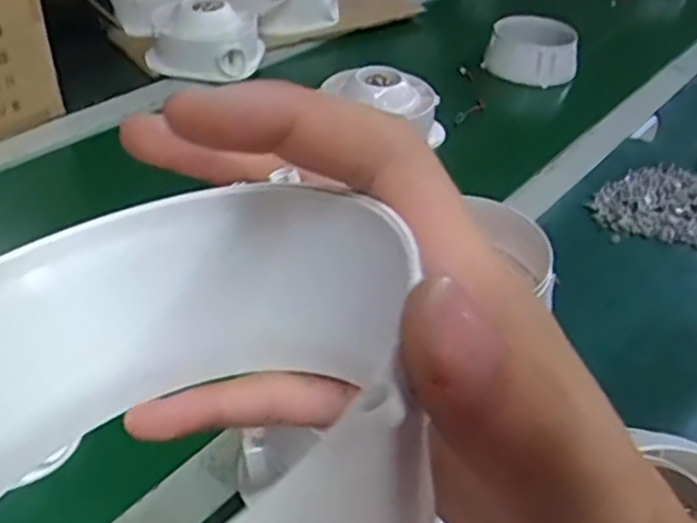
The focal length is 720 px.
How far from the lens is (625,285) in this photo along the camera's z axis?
2.068 ft

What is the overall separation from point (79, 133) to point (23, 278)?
682 mm

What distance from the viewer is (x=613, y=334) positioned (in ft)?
1.922

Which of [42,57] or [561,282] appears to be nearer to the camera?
[561,282]

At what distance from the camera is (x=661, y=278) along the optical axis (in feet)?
2.110

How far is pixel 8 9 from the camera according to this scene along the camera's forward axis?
0.689m

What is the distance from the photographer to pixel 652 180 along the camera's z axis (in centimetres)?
73.3

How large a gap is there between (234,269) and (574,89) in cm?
85.8

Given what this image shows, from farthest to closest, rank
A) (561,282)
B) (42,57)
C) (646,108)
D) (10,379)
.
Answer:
(646,108), (42,57), (561,282), (10,379)

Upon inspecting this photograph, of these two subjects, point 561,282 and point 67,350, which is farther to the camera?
point 561,282

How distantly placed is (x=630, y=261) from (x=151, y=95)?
1.849 ft

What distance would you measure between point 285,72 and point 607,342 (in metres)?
0.722

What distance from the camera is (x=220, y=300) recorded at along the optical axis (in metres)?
0.191

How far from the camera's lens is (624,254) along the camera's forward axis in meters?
0.656

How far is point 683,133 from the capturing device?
0.915 m

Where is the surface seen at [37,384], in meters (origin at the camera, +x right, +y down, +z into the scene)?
(-0.077, 0.030, 0.182)

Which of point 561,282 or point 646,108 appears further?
point 646,108

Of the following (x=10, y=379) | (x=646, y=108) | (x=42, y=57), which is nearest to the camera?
(x=10, y=379)

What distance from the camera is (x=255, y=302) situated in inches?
7.51

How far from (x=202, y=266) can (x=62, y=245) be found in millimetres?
34

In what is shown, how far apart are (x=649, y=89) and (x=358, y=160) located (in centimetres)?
85.1

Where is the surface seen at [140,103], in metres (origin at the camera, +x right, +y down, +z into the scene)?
(-0.243, -0.184, 0.842)

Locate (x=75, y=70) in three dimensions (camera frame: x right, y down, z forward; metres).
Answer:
(-0.384, -0.268, 1.018)
